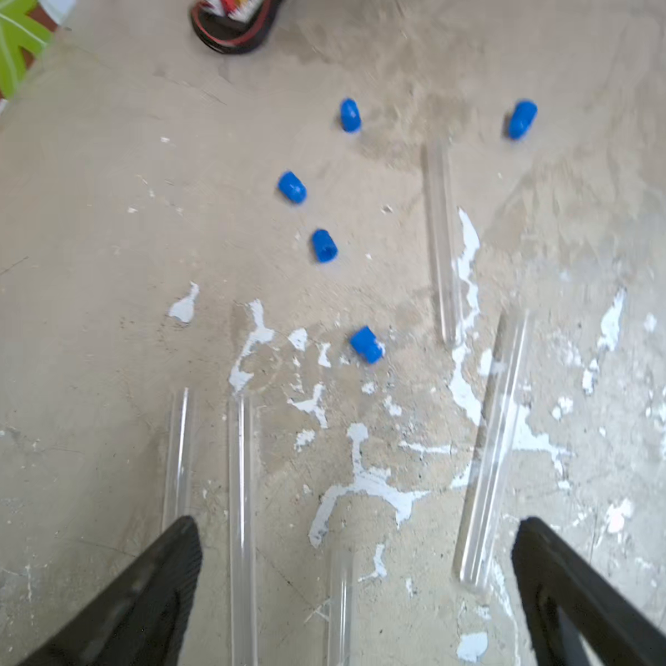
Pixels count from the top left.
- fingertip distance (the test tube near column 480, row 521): 14.4cm.
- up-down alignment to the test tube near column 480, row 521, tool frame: Down: 9.8cm.
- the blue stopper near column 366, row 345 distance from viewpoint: 24.0cm.
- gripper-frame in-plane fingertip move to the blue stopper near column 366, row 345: Right: 0.5cm, down: 2.9cm.
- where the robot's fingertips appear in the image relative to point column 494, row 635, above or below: Above.
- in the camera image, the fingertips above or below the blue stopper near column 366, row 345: Below.
